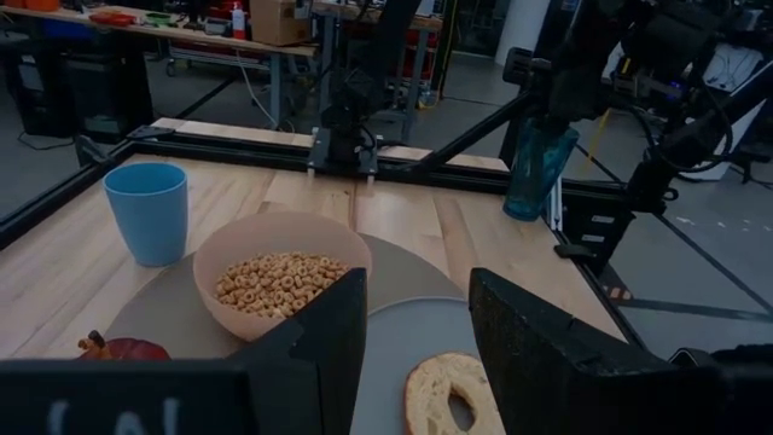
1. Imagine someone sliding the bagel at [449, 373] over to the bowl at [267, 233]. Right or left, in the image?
Left
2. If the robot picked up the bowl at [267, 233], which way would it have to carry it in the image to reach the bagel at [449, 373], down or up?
Down
